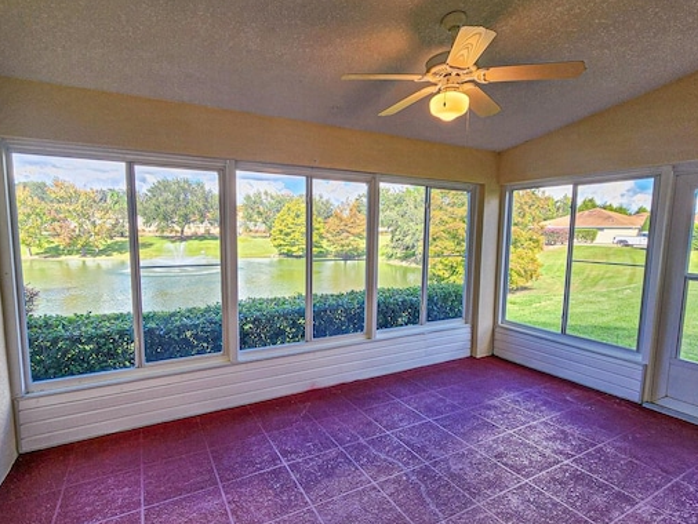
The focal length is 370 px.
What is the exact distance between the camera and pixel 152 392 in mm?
2945

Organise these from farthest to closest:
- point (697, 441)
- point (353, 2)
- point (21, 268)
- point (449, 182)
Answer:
point (449, 182) > point (697, 441) > point (21, 268) > point (353, 2)

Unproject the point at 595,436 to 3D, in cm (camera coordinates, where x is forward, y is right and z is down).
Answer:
(311, 195, 140)

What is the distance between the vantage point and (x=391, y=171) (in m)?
4.05

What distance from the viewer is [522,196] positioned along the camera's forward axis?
15.8 feet

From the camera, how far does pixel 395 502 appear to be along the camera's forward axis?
2.22 metres

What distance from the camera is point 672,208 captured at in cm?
362

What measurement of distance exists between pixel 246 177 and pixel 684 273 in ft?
13.2

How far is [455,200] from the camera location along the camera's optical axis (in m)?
4.74

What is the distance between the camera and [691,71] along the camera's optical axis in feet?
10.5

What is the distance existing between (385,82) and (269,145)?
44.1 inches

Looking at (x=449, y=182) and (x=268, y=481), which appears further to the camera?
(x=449, y=182)

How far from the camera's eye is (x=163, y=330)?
121 inches

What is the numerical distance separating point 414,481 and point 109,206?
9.82 ft

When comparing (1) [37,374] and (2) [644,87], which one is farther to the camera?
(2) [644,87]

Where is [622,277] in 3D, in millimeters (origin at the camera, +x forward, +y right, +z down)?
(3950, 2706, 166)

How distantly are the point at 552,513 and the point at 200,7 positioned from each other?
3453mm

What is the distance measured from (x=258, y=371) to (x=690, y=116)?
427 cm

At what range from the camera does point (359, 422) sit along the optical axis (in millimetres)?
3164

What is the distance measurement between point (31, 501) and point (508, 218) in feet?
17.2

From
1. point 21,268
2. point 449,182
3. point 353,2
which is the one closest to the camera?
point 353,2

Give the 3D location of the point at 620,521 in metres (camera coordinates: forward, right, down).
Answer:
(2.17, 1.50, 1.45)

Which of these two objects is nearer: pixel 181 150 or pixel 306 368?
pixel 181 150
